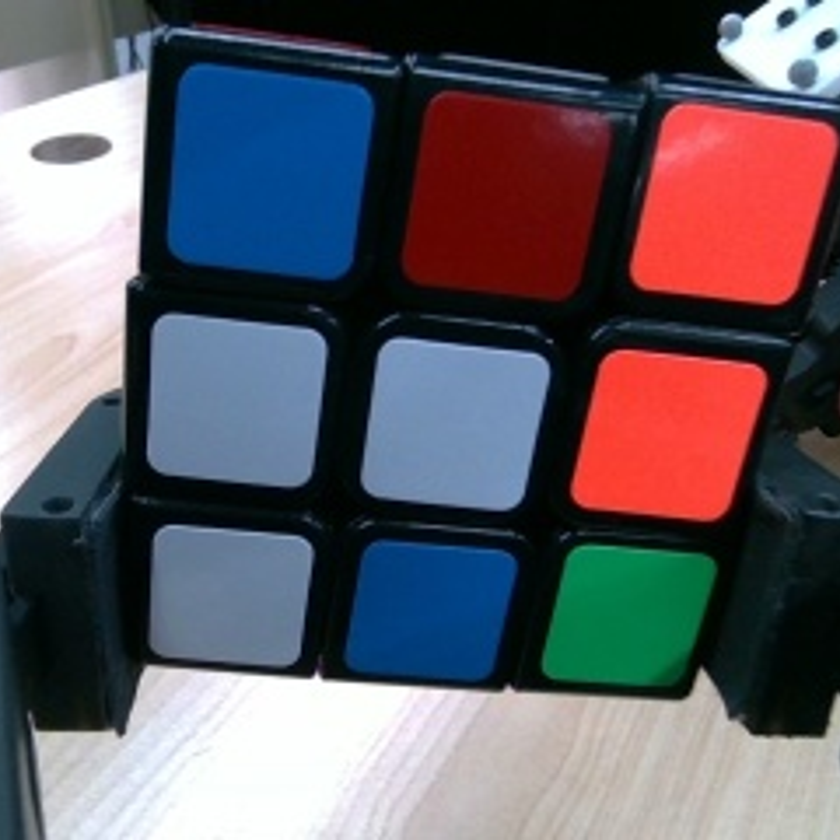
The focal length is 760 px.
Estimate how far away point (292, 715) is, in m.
0.189
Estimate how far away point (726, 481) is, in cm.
7.9
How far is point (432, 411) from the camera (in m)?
0.078
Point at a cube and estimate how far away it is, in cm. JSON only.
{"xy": [488, 369], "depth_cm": 7.6}
